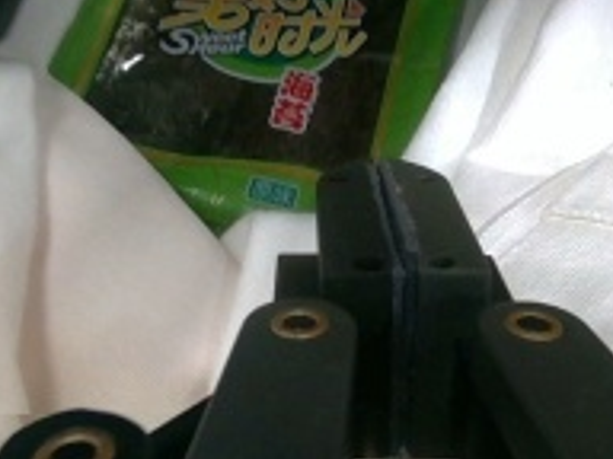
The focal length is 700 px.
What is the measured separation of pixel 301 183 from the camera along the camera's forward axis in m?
0.183

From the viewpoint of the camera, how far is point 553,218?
0.398ft

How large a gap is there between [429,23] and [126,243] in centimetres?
11.1

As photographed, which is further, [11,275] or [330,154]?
[330,154]

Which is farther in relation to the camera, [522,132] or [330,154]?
[330,154]

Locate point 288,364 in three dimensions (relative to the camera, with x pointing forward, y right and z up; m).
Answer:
(0.069, -0.002, -0.014)

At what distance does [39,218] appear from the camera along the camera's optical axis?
15.2cm

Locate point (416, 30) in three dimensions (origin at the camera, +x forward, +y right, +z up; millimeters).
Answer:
(204, 33, 59)

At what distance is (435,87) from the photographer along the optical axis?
0.198 meters

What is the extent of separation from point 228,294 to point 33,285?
41 mm

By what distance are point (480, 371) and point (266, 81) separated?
13.8 centimetres

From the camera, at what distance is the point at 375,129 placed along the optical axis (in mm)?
192

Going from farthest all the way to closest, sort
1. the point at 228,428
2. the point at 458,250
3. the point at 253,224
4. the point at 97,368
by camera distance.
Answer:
the point at 253,224 > the point at 97,368 > the point at 458,250 > the point at 228,428

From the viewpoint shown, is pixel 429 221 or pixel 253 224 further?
pixel 253 224

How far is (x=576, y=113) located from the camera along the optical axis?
0.139 m

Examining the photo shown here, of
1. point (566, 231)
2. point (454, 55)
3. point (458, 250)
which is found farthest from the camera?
point (454, 55)

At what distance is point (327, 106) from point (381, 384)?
12.1 centimetres

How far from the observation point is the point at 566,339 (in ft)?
0.236

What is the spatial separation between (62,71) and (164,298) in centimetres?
7.7

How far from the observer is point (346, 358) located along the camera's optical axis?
7.0 centimetres

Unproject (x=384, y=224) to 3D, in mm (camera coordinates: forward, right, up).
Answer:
(95, 11, 1)

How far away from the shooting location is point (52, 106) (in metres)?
0.164
